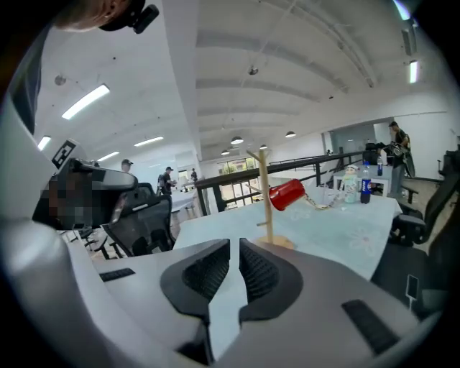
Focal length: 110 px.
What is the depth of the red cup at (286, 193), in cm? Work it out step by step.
Physical size: about 5.4 cm
Opposite edges: (283, 184), (291, 204)
Apparent size = sqrt((291 - 283)^2 + (204 - 184)^2) = 22 px
Distance from the camera = focal length * physical size / apparent size = 110 * 5.4 / 22 = 27.0 cm
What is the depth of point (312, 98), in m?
3.474
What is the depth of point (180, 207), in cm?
161.7
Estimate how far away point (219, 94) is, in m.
3.178
